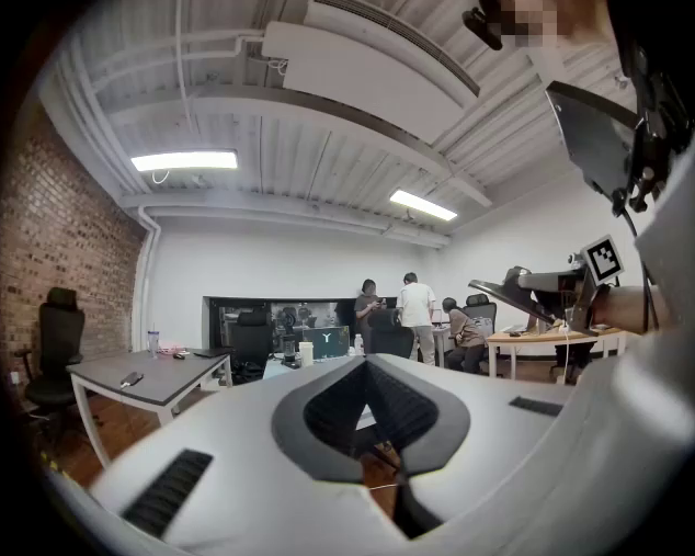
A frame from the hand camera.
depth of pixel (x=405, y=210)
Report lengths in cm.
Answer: 268.7 centimetres.
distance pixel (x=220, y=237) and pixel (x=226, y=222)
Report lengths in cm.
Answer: 24.7 centimetres.
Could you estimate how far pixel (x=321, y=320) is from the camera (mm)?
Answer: 2521 millimetres.
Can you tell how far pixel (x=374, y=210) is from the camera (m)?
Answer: 2.695 metres.
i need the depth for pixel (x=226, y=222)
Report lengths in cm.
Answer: 203.3 centimetres.
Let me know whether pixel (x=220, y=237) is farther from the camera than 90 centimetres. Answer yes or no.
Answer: Yes.
